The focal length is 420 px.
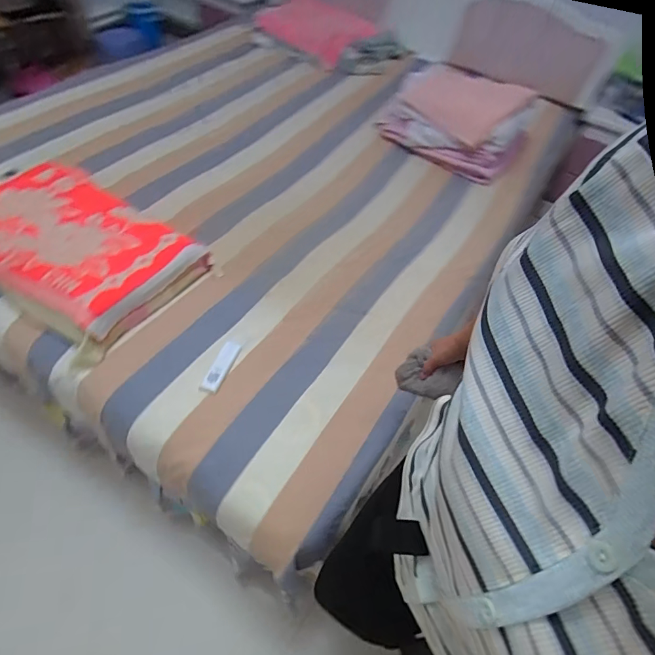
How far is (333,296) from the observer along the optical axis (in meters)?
1.142

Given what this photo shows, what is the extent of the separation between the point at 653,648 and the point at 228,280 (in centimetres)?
111.6

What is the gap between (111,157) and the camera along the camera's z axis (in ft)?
4.939

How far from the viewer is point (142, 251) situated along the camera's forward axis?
1.074 metres

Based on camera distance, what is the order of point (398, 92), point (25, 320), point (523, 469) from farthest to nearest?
1. point (398, 92)
2. point (25, 320)
3. point (523, 469)

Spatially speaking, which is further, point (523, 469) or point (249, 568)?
point (249, 568)

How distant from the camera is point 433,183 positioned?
4.750 ft

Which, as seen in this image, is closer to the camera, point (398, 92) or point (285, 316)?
point (285, 316)

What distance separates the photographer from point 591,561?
193mm

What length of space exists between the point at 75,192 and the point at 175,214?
278mm

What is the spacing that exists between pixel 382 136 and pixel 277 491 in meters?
1.340

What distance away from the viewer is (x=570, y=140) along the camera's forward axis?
5.883 ft

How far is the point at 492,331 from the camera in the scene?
25.0cm

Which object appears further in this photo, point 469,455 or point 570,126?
point 570,126

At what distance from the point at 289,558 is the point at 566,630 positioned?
73.0 centimetres

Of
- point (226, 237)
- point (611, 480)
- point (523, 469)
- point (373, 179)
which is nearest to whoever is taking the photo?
point (611, 480)

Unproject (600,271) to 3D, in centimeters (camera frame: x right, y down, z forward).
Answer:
(13.2, -2.7, 20.5)

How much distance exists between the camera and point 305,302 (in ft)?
3.600

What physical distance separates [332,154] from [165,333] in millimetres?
918

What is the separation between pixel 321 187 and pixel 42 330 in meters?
0.921

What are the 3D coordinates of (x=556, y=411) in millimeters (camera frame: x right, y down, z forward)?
(116, 43, 214)

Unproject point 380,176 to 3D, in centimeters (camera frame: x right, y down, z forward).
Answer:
(17.9, -51.3, 144.2)

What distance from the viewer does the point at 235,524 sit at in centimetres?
82.6
